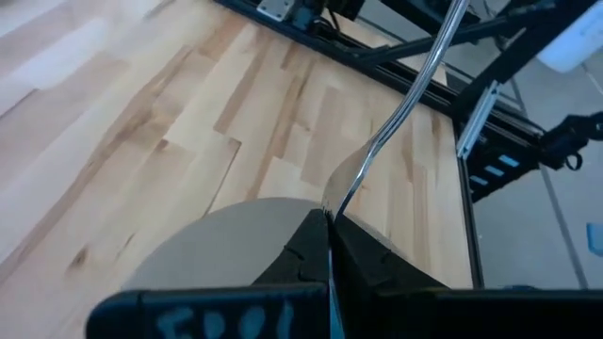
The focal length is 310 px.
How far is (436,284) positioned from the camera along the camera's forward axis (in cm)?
6.1

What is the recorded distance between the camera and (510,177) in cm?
69.6

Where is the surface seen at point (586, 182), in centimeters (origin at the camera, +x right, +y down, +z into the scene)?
(225.6, 8.1, 241.1)

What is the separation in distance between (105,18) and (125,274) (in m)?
0.37

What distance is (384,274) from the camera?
0.06m

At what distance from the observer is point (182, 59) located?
44.5cm

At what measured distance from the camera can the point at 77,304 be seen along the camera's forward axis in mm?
252

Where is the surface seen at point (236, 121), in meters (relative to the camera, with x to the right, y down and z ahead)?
(-0.094, -0.069, 0.419)

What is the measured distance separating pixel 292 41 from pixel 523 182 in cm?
218.4

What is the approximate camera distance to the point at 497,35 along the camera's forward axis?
495 mm

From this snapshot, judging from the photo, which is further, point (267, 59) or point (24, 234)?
point (267, 59)

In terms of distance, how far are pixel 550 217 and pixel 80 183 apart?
250.9cm

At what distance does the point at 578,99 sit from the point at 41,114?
4325 mm

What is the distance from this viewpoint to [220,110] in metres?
0.42

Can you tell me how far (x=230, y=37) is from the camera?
51.2 cm

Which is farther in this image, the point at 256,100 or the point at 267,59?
the point at 267,59

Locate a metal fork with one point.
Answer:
[396, 122]

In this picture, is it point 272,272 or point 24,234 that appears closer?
point 272,272
